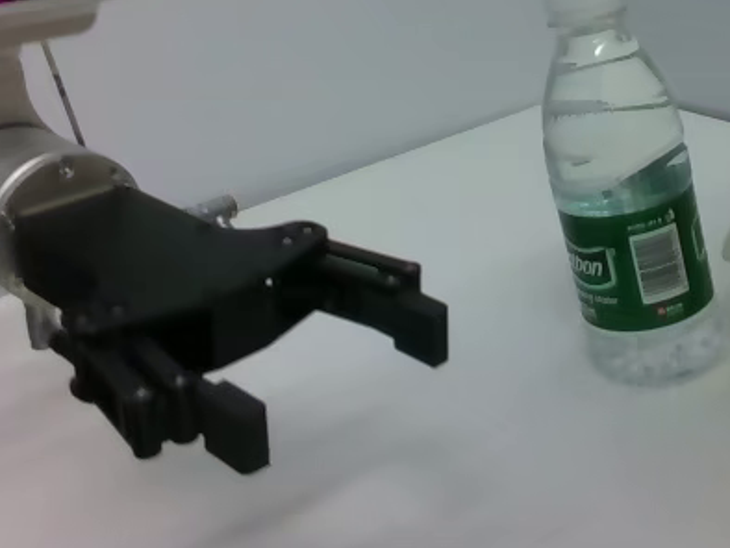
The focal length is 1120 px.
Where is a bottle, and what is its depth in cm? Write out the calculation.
Pixel: (634, 223)
Opposite edges: (552, 191), (690, 160)
Span in pixels = sqrt((690 - 552)^2 + (191 - 160)^2) = 141 px
True span ≈ 5.8 cm
Distance = focal length * true span / span in pixels = 1120 * 5.8 / 141 = 46.1 cm
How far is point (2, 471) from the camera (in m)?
0.540
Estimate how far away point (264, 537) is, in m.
0.440
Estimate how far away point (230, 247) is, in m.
0.366
